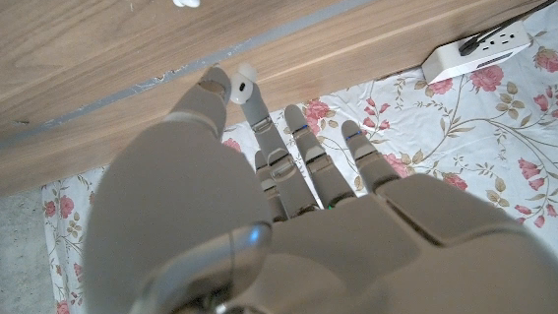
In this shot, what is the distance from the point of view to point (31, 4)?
170mm

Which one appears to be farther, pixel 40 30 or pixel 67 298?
pixel 67 298

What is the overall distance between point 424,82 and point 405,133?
11.0cm

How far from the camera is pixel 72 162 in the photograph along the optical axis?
1.811 feet

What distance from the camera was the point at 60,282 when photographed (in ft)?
2.31

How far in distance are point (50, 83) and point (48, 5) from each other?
125 millimetres

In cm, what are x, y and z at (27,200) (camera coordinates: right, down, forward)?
(-86.2, 13.6, 74.8)

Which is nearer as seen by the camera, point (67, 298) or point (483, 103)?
point (483, 103)

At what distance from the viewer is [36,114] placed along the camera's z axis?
0.31 meters

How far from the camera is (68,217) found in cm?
69.6

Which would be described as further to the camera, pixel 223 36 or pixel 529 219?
pixel 529 219

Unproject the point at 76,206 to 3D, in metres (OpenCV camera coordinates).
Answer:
(-0.642, 0.143, 0.692)

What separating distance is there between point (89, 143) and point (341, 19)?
0.53 meters

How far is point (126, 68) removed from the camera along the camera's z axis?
0.872ft

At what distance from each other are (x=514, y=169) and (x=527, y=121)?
89 mm

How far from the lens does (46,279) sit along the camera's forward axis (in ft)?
2.35

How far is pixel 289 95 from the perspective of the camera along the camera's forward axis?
472mm
